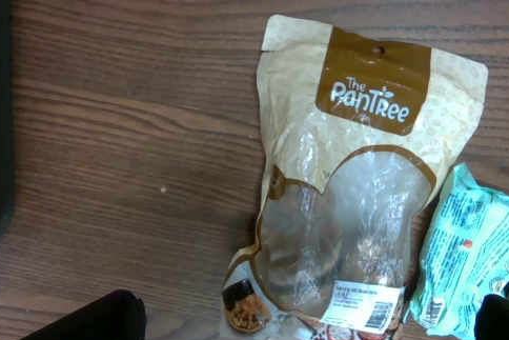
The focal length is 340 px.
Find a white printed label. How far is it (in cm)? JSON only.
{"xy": [363, 303], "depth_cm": 22.9}
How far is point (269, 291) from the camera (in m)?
0.23
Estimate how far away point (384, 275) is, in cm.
23.2
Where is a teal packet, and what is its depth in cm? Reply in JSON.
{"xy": [489, 230], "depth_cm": 22.5}
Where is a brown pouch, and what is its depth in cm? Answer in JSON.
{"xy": [372, 103], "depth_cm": 21.6}
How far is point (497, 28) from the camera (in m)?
0.23
